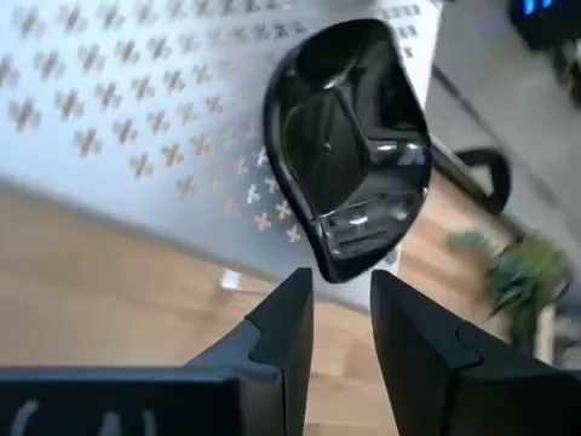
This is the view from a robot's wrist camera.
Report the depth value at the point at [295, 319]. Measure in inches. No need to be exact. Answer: roughly 3 inches
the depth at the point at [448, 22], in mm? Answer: roughly 2386 millimeters
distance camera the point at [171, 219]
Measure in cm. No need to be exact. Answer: roughly 13 centimeters
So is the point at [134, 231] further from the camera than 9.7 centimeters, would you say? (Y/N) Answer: Y
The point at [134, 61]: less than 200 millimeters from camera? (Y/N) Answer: Y
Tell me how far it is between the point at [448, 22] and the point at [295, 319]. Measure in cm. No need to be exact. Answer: roughly 280 centimeters
